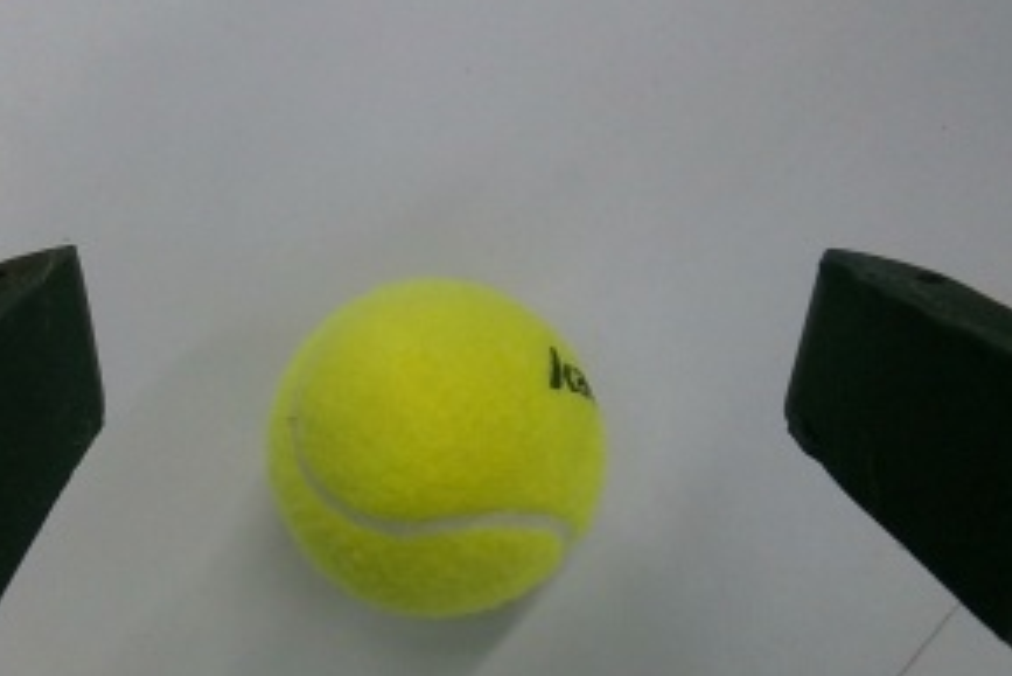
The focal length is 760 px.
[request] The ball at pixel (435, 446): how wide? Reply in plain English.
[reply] Best guess: 2.4 inches.
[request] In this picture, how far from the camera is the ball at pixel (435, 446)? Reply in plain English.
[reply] Around 4.8 inches.
